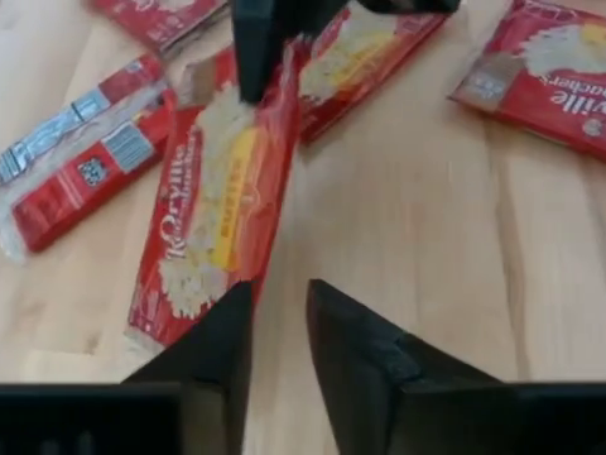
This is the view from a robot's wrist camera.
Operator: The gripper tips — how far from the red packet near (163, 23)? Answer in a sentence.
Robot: The distance from the fingertips to the red packet near (163, 23) is 32.3 cm.
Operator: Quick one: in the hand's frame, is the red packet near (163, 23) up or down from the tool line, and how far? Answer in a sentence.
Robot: The up/down move of the end effector in its own frame that lines it up with the red packet near (163, 23) is 10.4 cm up.
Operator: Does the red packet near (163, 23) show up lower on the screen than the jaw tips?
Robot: No.
